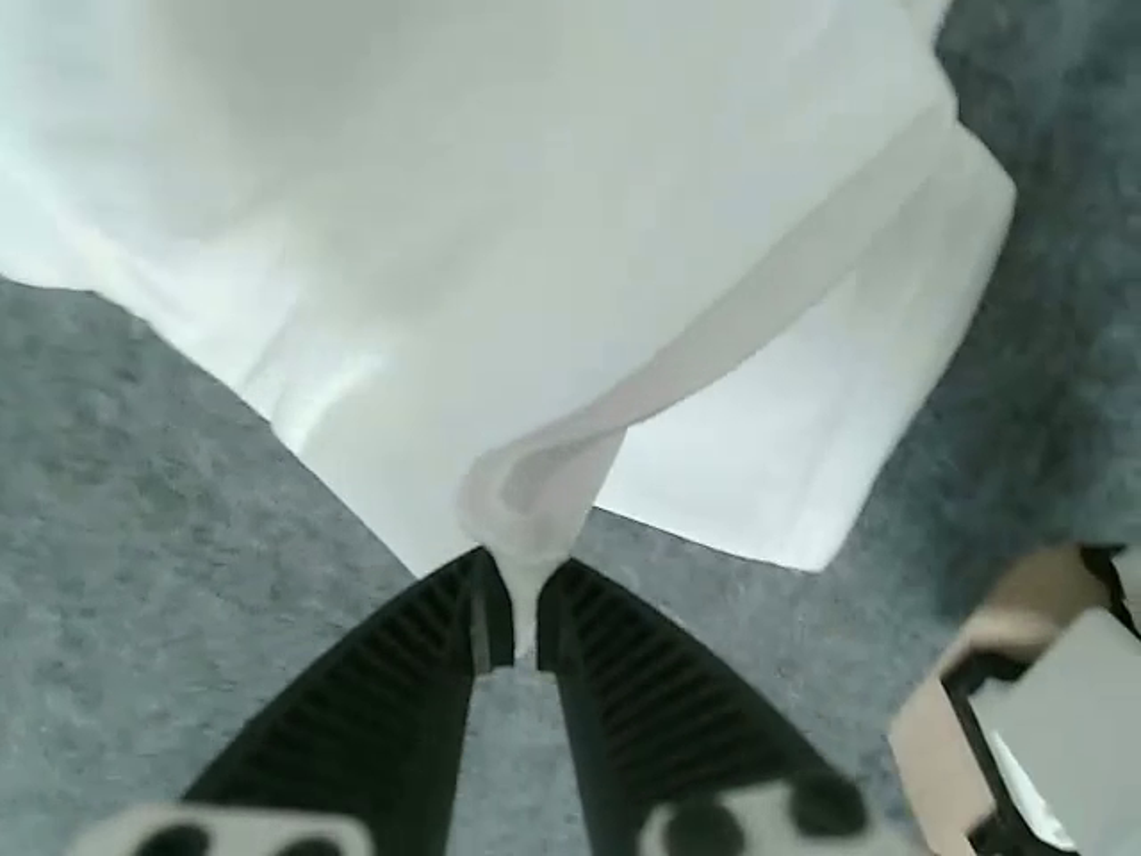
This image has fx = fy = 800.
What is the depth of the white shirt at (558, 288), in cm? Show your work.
Physical span ≈ 22.1 cm
Edges: (54, 288), (985, 288)
Apparent span = 985 − 54 = 931 px
Distance from the camera = focal length × physical span / apparent span = 800 × 22.1 / 931 = 19.0 cm
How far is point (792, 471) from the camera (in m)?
0.21
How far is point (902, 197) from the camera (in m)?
0.17
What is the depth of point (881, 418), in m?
0.20
